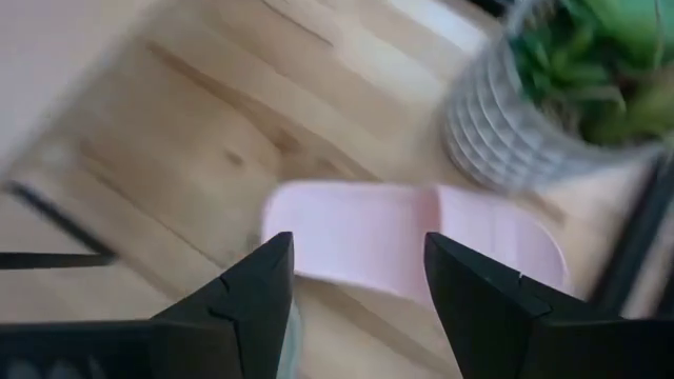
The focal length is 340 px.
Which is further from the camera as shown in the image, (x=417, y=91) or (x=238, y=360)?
(x=417, y=91)

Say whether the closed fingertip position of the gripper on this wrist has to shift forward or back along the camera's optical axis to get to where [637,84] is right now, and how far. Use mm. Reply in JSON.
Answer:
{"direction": "forward", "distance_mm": 73}

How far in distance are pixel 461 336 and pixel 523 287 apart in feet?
0.077

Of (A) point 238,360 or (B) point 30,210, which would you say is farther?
(B) point 30,210

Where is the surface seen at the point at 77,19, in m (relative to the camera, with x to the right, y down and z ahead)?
(-0.249, -0.162, 0.329)

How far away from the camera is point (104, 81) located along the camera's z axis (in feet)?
1.043

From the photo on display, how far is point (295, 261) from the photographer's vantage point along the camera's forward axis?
295mm

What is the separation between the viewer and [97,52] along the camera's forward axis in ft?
1.061

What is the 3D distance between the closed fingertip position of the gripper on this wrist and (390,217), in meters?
0.205

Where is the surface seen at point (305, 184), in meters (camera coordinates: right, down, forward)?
(-0.026, -0.002, 0.310)

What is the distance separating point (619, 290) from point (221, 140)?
1.241 feet

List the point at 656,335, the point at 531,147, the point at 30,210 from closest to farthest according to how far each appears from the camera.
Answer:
the point at 656,335 < the point at 531,147 < the point at 30,210

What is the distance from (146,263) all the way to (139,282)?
0.016m

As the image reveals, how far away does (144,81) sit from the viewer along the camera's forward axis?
1.051 feet

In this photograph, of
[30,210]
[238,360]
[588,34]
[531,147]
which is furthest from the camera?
[30,210]

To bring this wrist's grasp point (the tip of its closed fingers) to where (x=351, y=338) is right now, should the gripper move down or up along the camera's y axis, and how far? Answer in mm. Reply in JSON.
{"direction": "down", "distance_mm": 109}

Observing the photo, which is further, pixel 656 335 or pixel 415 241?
pixel 415 241

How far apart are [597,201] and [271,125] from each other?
0.319 metres

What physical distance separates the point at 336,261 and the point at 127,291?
0.576 ft

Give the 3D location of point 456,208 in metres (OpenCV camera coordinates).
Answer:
(0.112, 0.020, 0.316)

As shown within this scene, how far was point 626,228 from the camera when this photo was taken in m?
0.320

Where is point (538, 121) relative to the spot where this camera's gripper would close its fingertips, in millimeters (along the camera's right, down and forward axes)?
(114, -58, 99)

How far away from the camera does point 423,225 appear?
31.0cm

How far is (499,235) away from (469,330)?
0.863 ft

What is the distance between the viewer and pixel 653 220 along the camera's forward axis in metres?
0.315

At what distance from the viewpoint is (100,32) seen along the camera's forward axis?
32.8cm

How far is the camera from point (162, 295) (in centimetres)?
28.5
